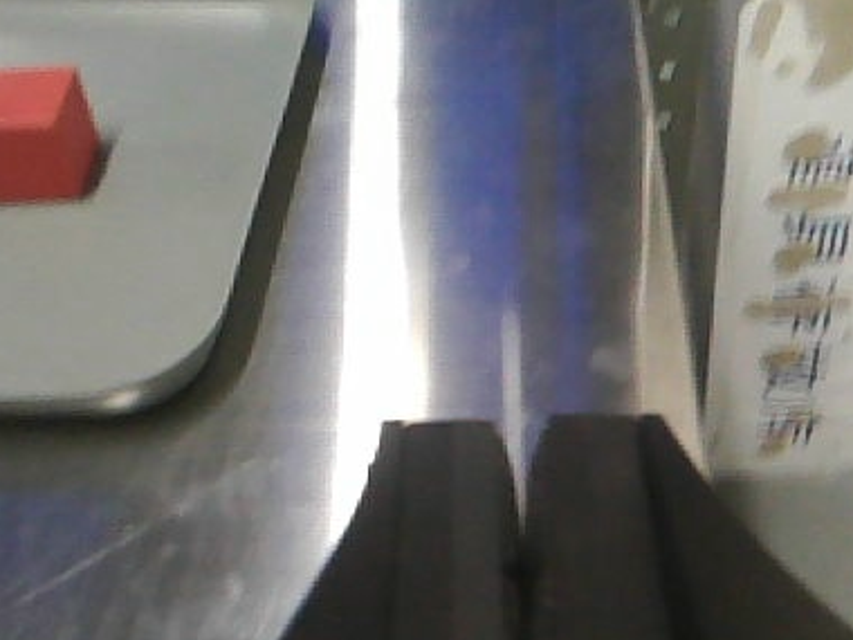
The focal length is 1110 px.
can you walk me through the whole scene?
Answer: two dark gripper fingers reach in from the bottom over a shiny metal surface with bluish reflections and a bright streak of light. on the left there's a pale grey tray-like surface with rounded corners and a red block on it. on the right is a whitish surface with tan blotches and dark marks.
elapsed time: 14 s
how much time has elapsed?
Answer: 14 seconds have elapsed.
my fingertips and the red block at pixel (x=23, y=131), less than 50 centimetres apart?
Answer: Yes.
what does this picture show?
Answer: a dark gripper over a shiny metal surface, with a red block on a pale grey tray to the left and a whitish marked panel to the right.
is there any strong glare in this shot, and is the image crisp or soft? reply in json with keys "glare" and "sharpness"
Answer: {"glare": true, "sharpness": "soft"}
